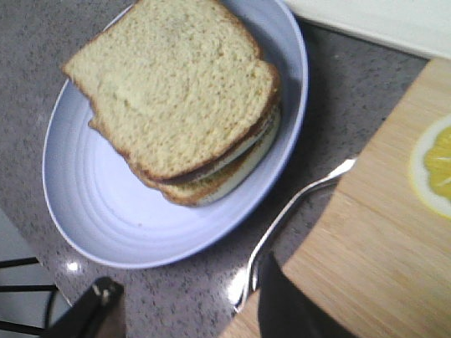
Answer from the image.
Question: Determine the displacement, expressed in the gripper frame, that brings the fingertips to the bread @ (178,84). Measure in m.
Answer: Left 0.01 metres; up 0.04 metres; forward 0.16 metres.

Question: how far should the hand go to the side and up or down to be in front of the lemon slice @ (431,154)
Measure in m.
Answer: Right 0.12 metres; up 0.02 metres.

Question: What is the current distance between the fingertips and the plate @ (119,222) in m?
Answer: 0.21 metres.

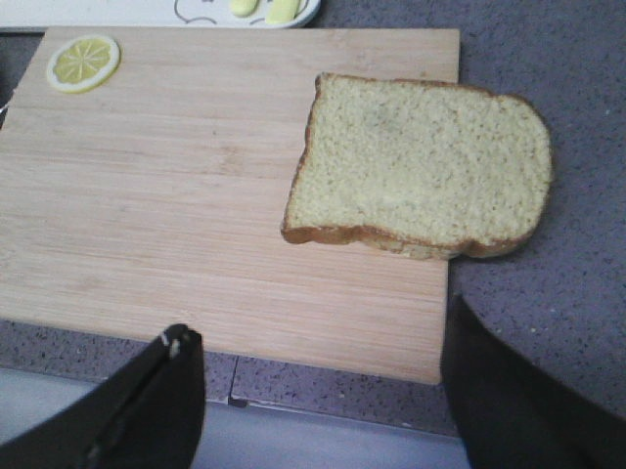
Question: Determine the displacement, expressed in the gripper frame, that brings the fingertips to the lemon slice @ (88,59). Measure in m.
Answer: Left 0.17 metres; up 0.06 metres; forward 0.29 metres.

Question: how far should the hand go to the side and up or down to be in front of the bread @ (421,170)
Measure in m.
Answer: Right 0.06 metres; up 0.00 metres.

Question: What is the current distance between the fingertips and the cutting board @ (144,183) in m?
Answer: 0.24 metres.

